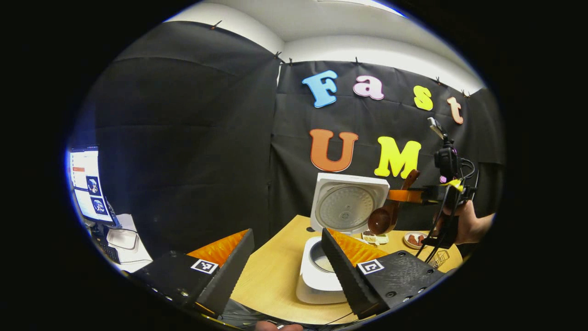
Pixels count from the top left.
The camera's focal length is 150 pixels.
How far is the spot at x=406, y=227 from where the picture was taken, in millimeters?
692 millimeters.
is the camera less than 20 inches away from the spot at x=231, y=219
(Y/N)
N.
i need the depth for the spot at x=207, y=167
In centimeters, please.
63.2 centimeters.
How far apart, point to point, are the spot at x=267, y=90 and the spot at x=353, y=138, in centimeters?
68.4 centimeters.
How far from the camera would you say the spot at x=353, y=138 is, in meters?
0.870 meters.
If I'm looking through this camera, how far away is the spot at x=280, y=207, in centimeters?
104.0 centimeters.
